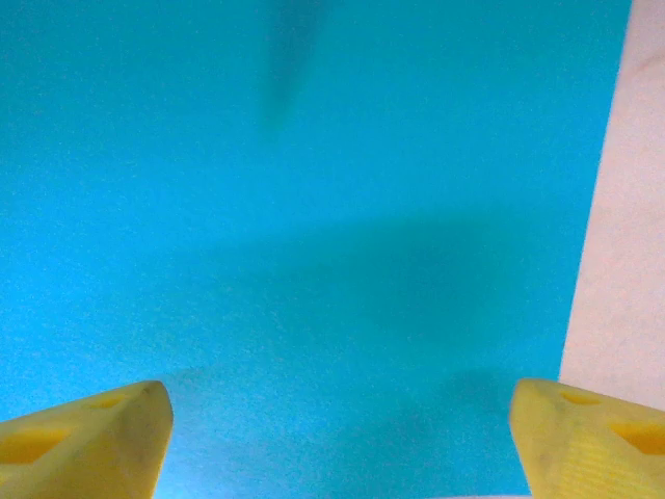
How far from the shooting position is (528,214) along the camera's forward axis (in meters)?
0.097

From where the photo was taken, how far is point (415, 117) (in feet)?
0.293

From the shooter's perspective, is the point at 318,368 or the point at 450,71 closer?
the point at 450,71

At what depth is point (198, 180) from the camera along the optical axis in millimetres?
94

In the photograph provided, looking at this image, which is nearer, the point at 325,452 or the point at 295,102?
the point at 295,102

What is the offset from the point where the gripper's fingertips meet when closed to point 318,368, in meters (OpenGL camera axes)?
(-0.006, 0.002, -0.019)

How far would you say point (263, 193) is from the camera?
9.5 centimetres

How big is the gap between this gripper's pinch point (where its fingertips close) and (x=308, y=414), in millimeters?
29

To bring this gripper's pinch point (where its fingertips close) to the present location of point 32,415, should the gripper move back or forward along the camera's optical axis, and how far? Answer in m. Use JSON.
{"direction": "back", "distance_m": 0.019}

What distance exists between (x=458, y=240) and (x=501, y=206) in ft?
0.041

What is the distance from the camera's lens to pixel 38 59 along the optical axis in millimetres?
85

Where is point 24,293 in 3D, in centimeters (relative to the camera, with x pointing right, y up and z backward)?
(-7.9, -1.1, -10.4)

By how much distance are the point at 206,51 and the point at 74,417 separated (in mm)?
76

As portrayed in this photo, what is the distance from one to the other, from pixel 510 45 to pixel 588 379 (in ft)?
0.303

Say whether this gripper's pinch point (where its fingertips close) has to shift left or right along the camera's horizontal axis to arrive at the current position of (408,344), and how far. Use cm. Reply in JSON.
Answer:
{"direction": "right", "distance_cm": 1.9}

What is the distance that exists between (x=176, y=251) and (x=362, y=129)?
0.053 m

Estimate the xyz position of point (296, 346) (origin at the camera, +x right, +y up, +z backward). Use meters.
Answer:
(-0.010, -0.026, -0.110)

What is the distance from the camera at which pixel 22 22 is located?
8.2 centimetres

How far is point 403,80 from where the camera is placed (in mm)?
87

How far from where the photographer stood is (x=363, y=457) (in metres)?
0.123

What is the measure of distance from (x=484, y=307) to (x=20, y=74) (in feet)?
0.392

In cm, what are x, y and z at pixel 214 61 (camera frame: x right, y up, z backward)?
(-2.5, 3.9, -8.5)

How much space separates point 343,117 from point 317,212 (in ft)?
0.073

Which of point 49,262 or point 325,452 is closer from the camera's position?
point 49,262

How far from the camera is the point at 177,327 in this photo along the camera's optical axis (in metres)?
0.107
